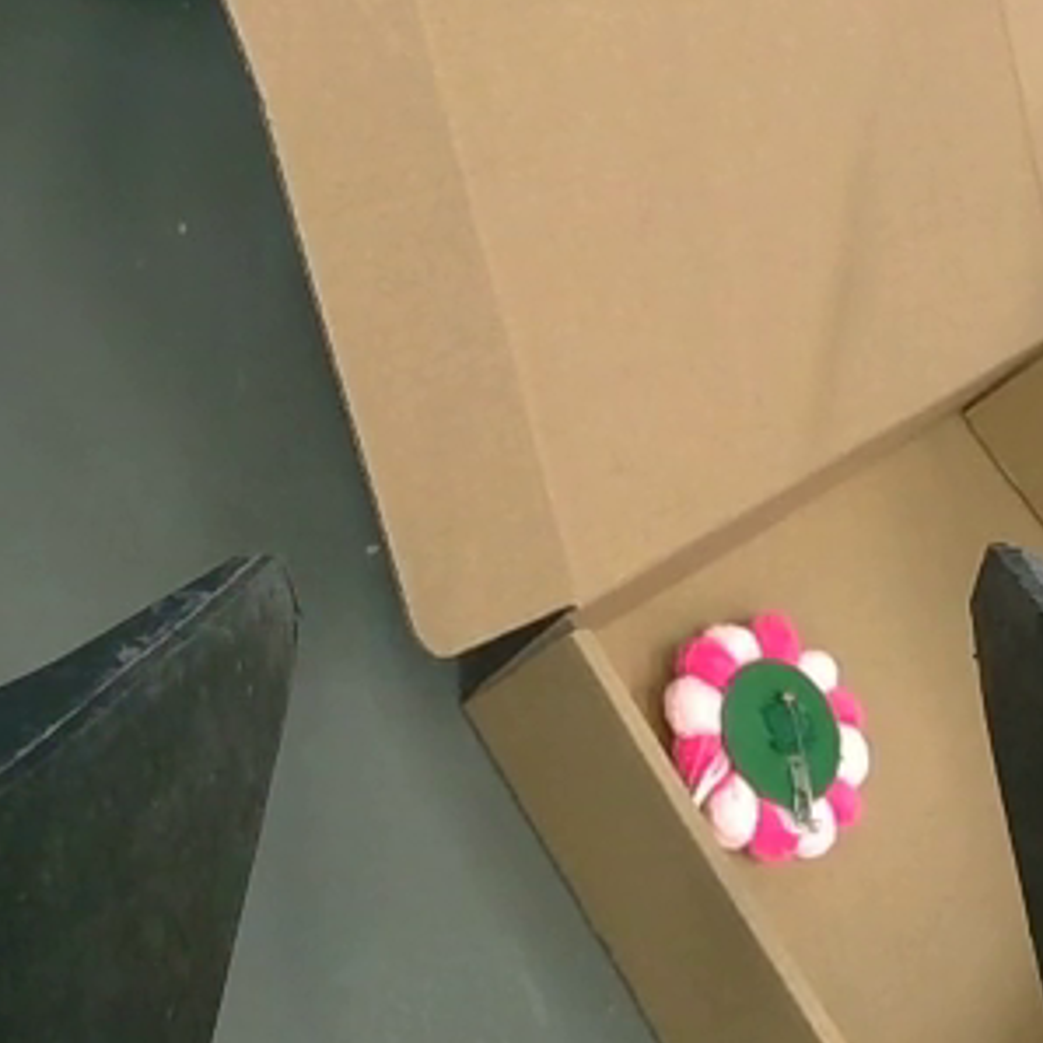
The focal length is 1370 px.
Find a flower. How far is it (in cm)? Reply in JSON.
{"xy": [761, 712], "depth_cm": 39.3}
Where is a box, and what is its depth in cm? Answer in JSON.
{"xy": [698, 47], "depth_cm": 34.9}
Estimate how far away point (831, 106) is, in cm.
38.5
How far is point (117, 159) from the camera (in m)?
0.385
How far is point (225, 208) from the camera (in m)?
0.396
